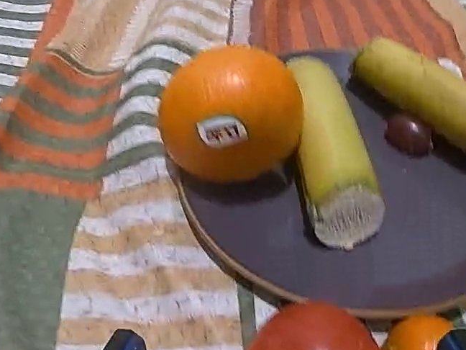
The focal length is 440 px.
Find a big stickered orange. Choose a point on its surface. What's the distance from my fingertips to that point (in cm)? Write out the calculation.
Where the fingertips would meet: at (293, 333), depth ≈ 13.1 cm
Big stickered orange: at (231, 113), depth ≈ 17.3 cm
Forward = object depth − fingertip depth = 17.3 − 13.1 = 4.2 cm
Right of the fingertips ≈ -2.5 cm
Down from the fingertips ≈ -7.7 cm
Total distance = √(forward² + right² + down²) = √(4.2² + (-2.5)² + (-7.7)²) = 9.1 cm
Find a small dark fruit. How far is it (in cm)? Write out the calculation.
Pixel: (409, 132)
Opposite edges: (386, 126), (432, 147)
Size in pixels = √((432 − 386)² + (147 − 126)²) = 51 px
Actual size ≈ 2.9 cm
Distance = focal length × actual size ÷ size in pixels = 440 × 2.9 ÷ 51 = 25.0 cm
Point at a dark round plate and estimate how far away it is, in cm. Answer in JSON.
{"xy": [422, 250], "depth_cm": 20.8}
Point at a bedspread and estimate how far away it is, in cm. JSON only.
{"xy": [5, 199], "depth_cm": 19.9}
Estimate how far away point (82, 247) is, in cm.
19.4
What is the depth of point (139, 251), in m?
0.194
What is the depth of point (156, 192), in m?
0.209
